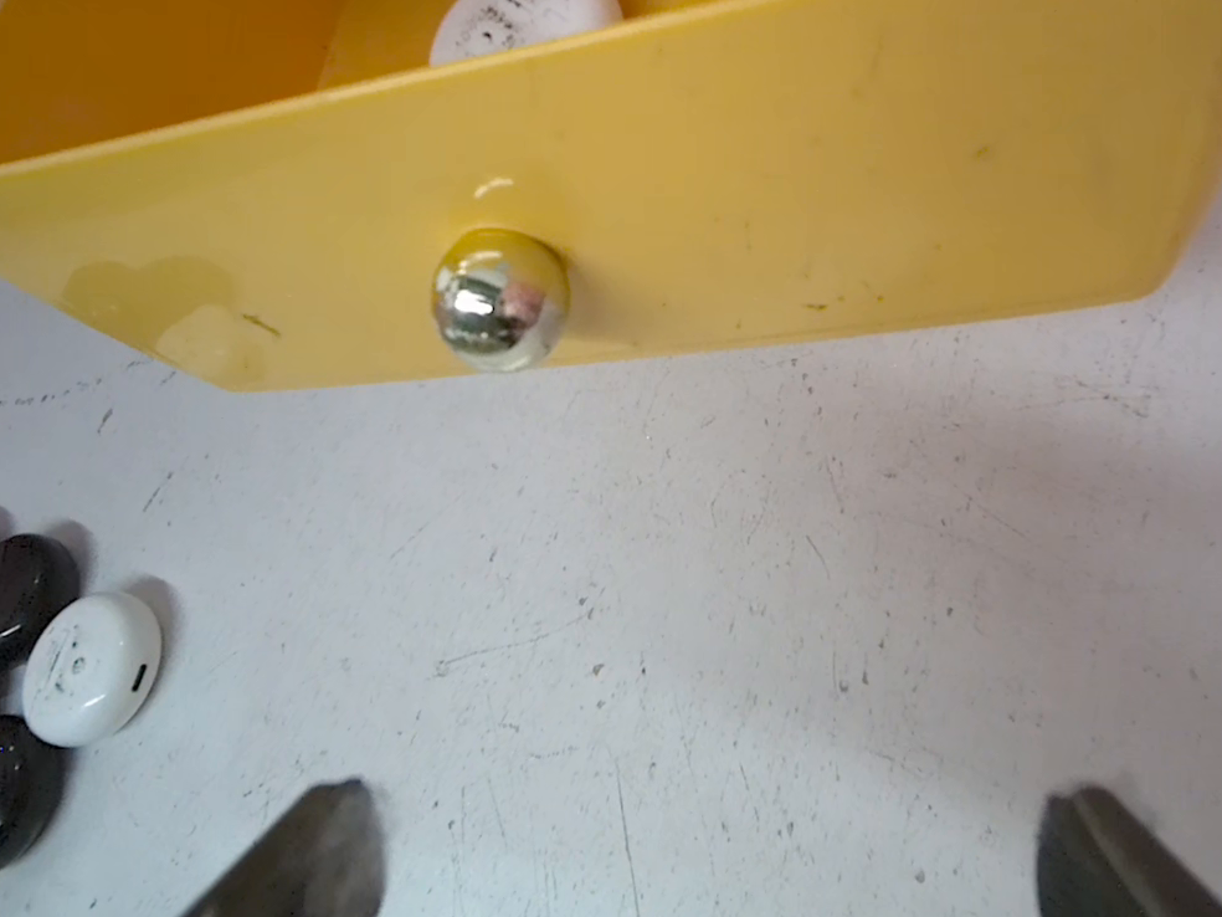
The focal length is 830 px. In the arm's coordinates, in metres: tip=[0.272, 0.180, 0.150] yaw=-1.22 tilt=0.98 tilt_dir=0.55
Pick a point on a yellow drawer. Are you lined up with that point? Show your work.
Yellow drawer: at (842, 148)
Spot straight below the gripper: (885, 839)
Offset right in the image ≈ 0.020 m (as if seen from straight overhead; perspective puts the point's pixel left of the landing spot)
Offset up in the image ≈ 0.079 m
Image right, in the arm's axes = (cos(yaw), sin(yaw)) = (cos(-1.22), sin(-1.22)) = (0.344, -0.939)
Image up, in the arm's axes = (-sin(yaw), cos(yaw)) = (0.939, 0.344)
Move = offset right × image right + offset up × image up = 0.020 × (0.344, -0.939) + 0.079 × (0.939, 0.344) = (0.081, 0.008) m
New position = tip + move = (0.272, 0.180) + (0.081, 0.008) = (0.353, 0.188) m
Length of the move = √(0.081² + 0.008²) = 0.081 m
Lined up (within 0.02 m)? 0.081 ≥ 0.02, so no
